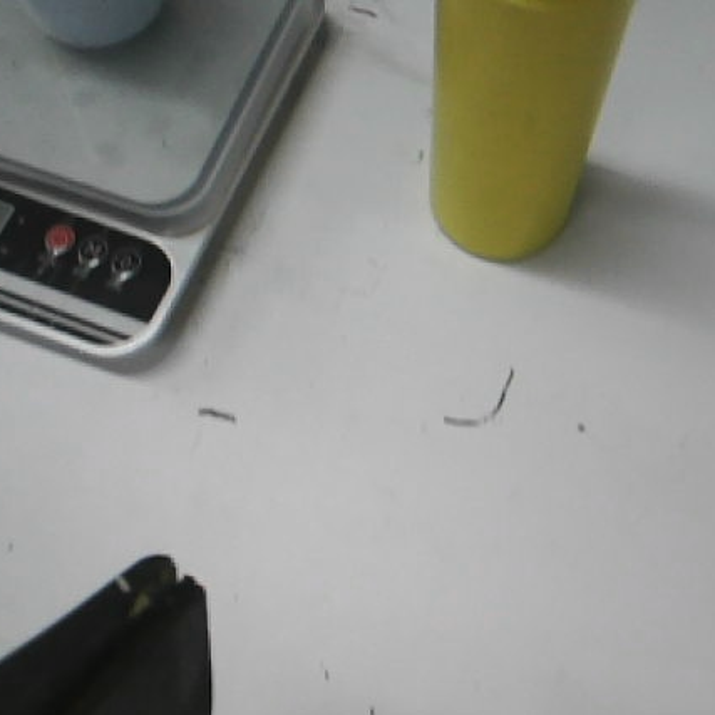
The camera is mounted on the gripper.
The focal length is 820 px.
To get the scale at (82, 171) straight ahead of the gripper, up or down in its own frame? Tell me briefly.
You'd move up.
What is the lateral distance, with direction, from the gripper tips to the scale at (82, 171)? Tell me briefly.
0.152 m left to line up with the scale.
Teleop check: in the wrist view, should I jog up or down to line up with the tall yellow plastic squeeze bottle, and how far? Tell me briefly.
Should be 0.073 m up.
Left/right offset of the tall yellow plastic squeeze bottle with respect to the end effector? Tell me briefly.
That's 0.017 m right.
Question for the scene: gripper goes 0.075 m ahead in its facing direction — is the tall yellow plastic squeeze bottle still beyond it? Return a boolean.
true
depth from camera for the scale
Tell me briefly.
The camera is 0.331 m from the scale.
